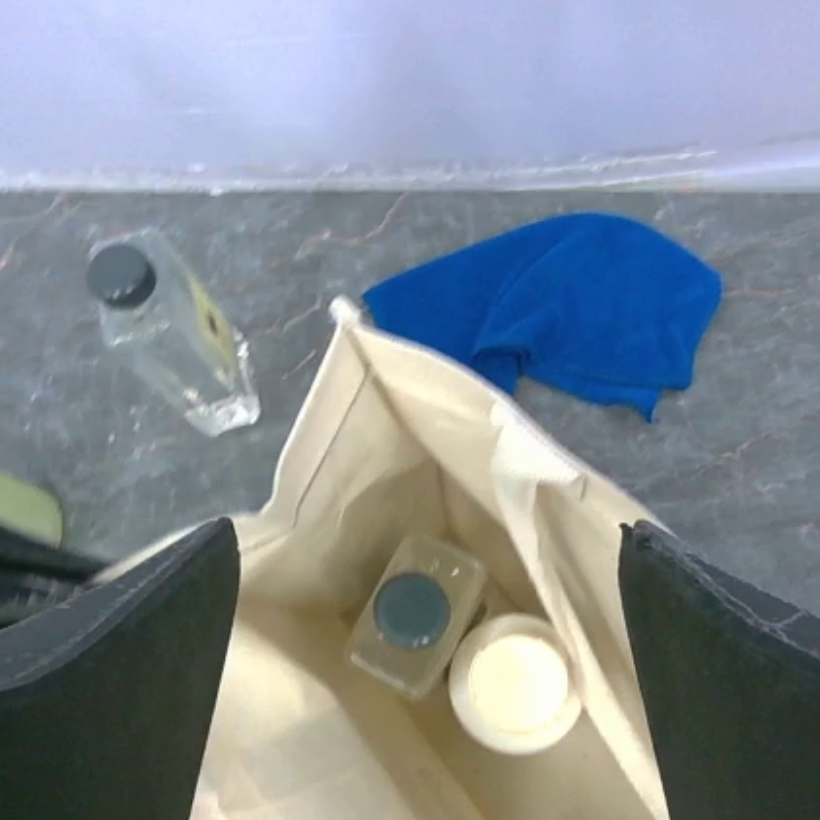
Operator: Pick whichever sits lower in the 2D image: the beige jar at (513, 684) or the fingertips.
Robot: the beige jar at (513, 684)
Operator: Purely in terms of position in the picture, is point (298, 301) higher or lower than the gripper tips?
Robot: higher
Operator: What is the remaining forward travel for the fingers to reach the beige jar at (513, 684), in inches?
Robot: 2.4 in
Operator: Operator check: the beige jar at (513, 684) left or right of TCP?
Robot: right
